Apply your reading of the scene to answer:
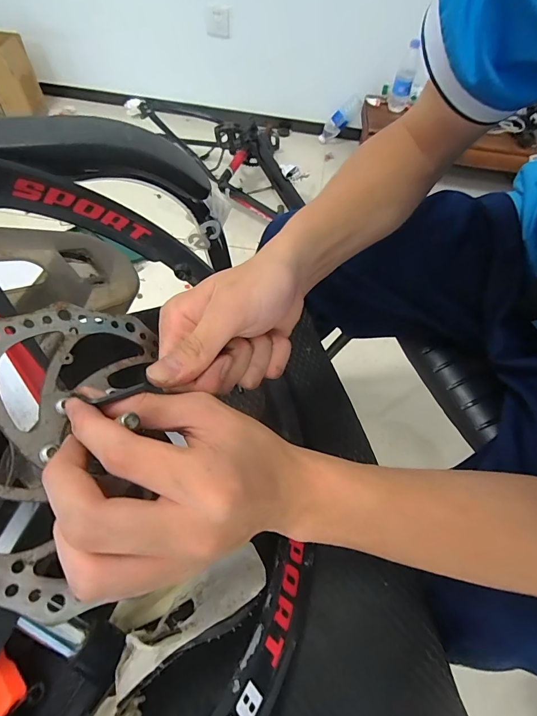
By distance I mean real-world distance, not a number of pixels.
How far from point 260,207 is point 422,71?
0.790 metres

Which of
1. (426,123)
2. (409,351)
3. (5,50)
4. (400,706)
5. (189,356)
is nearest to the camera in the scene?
(189,356)

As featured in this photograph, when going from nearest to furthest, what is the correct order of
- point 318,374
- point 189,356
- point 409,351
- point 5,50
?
point 189,356, point 318,374, point 409,351, point 5,50

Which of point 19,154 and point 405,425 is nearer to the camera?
point 19,154

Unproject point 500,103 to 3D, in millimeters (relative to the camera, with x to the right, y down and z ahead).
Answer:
(166, -181, 259)

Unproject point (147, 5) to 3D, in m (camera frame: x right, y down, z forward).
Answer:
(-0.424, -1.238, 1.296)

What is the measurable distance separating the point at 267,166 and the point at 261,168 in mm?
35

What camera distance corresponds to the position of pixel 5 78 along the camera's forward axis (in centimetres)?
140.4

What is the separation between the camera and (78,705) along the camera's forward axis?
251mm

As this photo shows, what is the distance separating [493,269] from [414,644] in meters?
0.400

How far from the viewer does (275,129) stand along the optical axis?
5.125 ft

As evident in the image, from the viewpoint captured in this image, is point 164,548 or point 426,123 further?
point 426,123

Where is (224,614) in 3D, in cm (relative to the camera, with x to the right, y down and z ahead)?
(-2.7, 15.7, 22.3)

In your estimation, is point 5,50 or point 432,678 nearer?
point 432,678

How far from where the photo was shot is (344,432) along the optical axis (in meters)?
0.385

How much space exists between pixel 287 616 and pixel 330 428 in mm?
171

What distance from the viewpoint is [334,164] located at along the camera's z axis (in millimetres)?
1484

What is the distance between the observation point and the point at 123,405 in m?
0.183

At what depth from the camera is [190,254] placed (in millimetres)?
347

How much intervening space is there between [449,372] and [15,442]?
496 mm

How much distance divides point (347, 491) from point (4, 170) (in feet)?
1.011

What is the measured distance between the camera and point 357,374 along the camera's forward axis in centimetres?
98.3

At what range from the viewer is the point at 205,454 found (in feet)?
0.516
